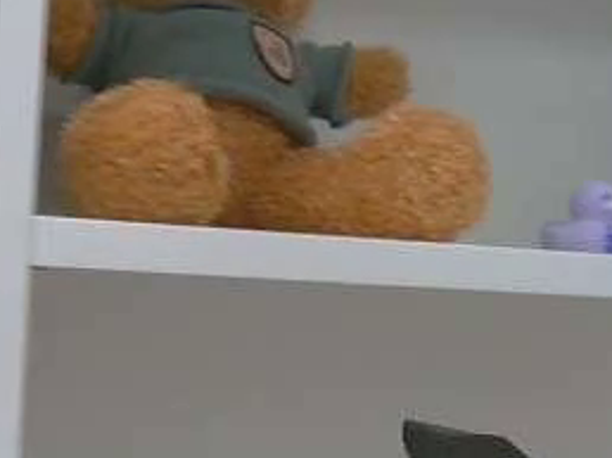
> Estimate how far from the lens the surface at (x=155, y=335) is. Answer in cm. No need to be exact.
59 centimeters or so.
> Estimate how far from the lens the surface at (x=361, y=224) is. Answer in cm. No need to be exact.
44 centimeters or so.
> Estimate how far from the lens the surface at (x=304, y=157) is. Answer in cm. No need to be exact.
47 centimeters or so.
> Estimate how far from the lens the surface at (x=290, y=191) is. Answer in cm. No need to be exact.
46 centimeters or so.
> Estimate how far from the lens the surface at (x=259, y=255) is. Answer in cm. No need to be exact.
36 centimeters or so.
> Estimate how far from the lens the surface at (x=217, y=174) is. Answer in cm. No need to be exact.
37 centimeters or so.
